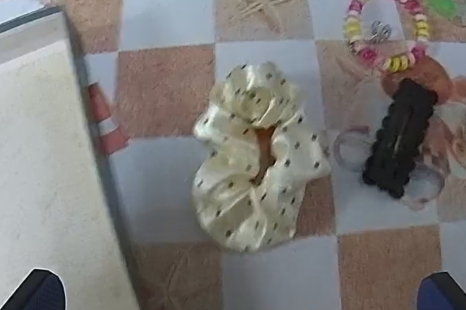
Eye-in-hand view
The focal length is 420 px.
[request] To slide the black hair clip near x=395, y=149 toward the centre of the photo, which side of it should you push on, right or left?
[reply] Right
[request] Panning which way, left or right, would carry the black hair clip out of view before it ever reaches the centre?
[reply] Left
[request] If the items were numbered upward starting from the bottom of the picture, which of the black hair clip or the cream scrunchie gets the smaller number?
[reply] The cream scrunchie
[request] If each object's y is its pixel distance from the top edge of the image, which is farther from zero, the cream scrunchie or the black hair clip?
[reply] The cream scrunchie
